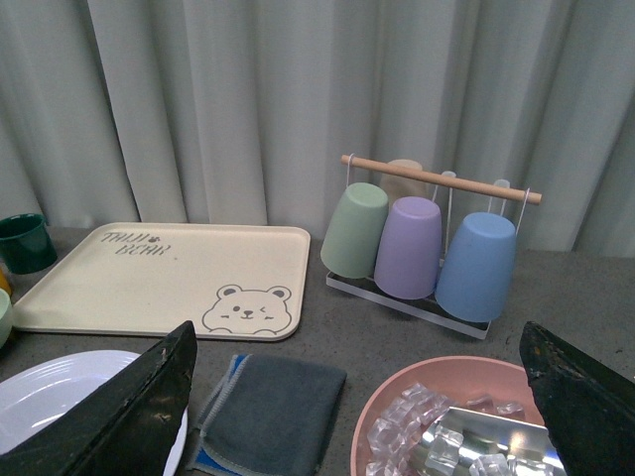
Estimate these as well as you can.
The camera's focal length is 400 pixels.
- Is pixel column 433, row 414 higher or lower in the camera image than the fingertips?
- Lower
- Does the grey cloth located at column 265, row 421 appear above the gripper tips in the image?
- No
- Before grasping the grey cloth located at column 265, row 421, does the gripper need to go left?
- Yes
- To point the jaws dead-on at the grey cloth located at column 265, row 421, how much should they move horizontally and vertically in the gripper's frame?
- 5.8 cm left; 26.3 cm down
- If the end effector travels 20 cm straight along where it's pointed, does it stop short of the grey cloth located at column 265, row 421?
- No
